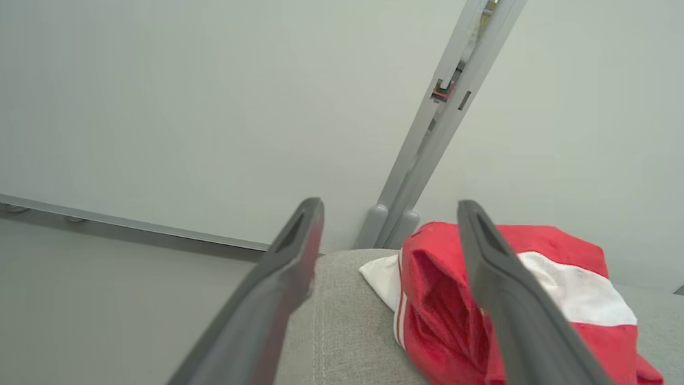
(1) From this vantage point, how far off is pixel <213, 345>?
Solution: 6.7 cm
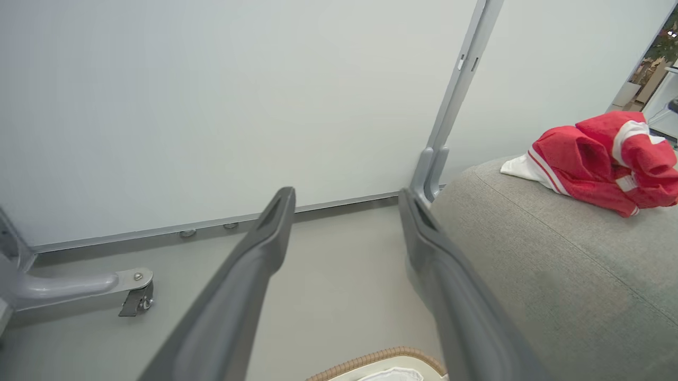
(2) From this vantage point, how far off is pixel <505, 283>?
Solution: 40.4 cm
